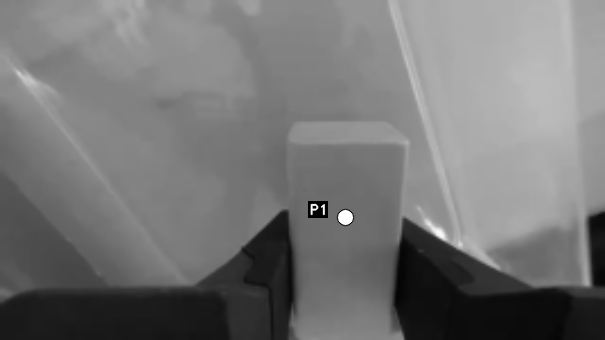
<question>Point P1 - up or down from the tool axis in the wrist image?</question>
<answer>up</answer>
